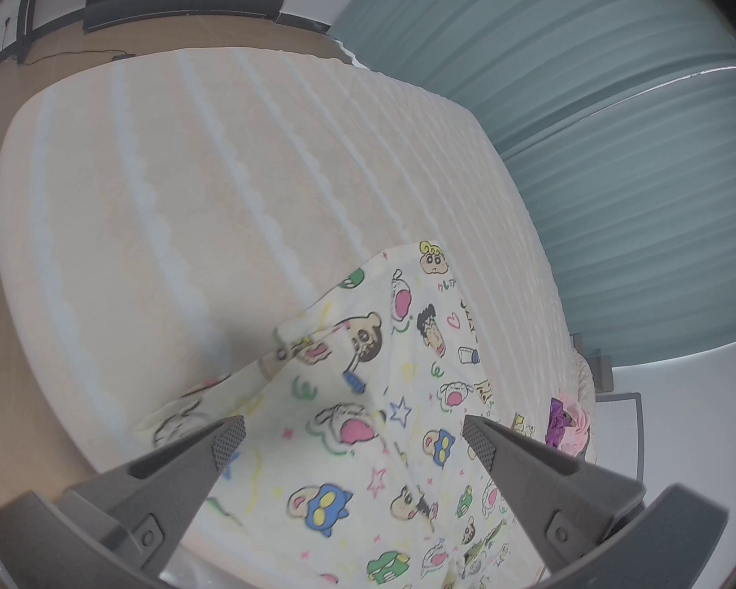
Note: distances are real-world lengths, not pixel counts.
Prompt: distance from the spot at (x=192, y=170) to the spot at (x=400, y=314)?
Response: 8.9 inches

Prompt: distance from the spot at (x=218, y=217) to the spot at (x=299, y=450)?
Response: 6.8 inches

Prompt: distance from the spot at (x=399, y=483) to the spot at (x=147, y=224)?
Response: 11.1 inches

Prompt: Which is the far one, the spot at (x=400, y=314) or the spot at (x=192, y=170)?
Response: The spot at (x=400, y=314)

